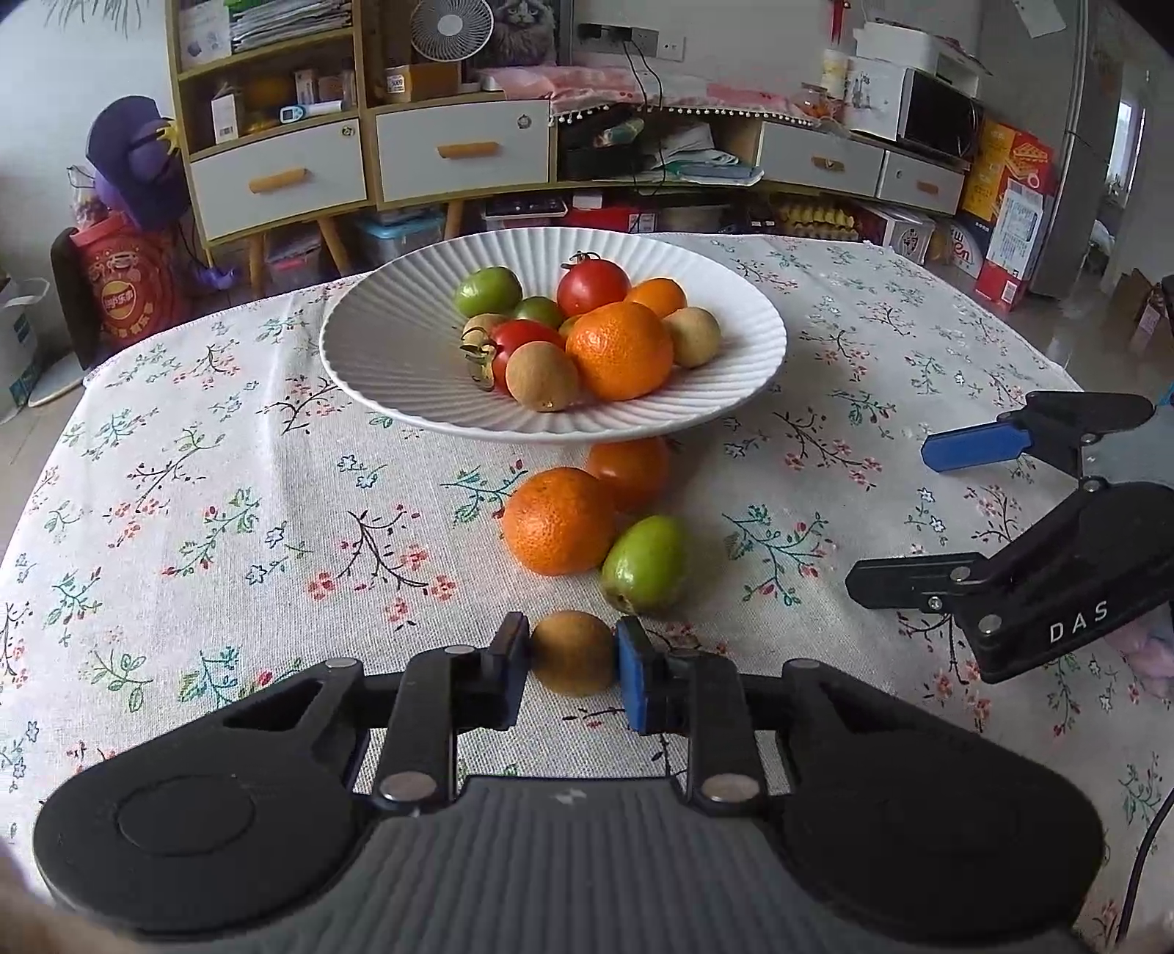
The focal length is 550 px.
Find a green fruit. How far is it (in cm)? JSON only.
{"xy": [646, 563], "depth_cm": 16.2}
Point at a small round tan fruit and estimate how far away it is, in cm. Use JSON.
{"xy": [573, 652], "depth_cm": 13.8}
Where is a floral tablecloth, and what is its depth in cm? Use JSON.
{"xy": [219, 514], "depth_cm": 19.9}
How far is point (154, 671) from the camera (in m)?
0.145
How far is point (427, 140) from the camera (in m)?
0.892
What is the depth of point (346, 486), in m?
0.212
